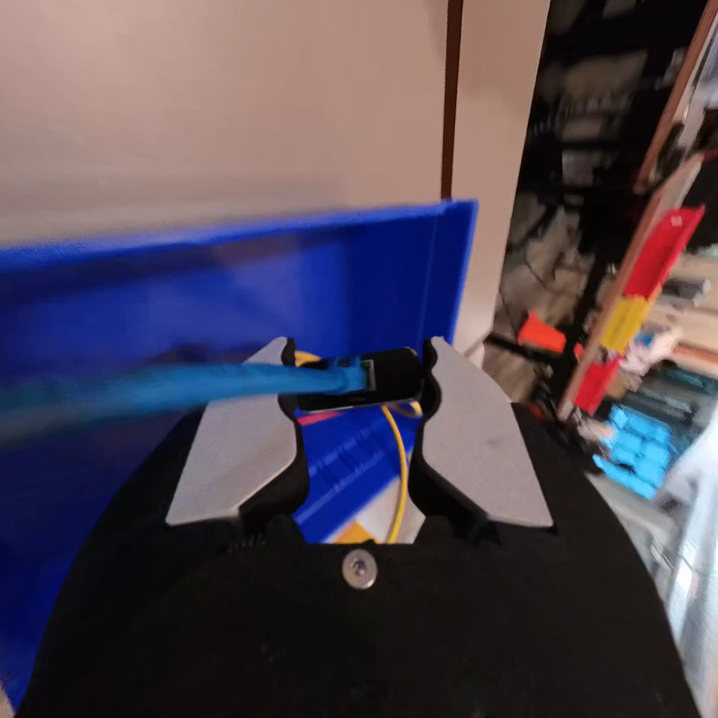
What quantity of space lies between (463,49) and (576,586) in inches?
14.48

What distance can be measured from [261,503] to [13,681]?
8.33 inches

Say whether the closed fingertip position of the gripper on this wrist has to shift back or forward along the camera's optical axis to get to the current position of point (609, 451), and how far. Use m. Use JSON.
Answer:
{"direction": "forward", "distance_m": 3.832}

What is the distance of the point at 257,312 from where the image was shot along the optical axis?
219 millimetres

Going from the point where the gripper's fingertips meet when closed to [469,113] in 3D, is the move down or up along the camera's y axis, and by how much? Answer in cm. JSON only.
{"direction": "up", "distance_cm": 23.0}

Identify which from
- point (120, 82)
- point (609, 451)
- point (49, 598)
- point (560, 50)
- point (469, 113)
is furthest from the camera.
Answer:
point (609, 451)

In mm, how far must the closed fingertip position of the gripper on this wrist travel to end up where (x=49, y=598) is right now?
234

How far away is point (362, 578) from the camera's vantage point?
50 mm

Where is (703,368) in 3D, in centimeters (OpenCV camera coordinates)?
(564.0, 15.0, 493.0)

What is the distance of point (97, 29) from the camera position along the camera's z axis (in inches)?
4.81

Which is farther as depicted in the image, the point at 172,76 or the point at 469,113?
the point at 469,113

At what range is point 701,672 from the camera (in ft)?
11.284

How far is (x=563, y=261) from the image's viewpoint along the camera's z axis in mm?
3237

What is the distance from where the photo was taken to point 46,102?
0.121 meters

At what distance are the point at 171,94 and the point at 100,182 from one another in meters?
0.055

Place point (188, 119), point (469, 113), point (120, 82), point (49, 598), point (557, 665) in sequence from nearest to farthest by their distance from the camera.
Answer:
point (557, 665)
point (120, 82)
point (188, 119)
point (49, 598)
point (469, 113)

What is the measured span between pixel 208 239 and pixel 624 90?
241.4 centimetres

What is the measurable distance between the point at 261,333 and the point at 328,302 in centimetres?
6.4

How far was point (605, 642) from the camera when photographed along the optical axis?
0.044 meters

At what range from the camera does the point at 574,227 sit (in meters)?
2.986

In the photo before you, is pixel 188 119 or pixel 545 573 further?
pixel 188 119

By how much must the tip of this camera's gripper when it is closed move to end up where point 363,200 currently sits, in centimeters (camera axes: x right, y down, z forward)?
(0.4, -12.3, 10.3)

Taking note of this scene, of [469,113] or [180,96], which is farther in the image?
[469,113]

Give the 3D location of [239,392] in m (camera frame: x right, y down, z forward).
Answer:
(-0.030, 0.008, 0.075)

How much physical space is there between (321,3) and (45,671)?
279 mm

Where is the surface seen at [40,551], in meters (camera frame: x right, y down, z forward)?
(-0.194, 0.117, 0.184)

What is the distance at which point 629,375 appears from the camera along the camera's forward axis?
4188 millimetres
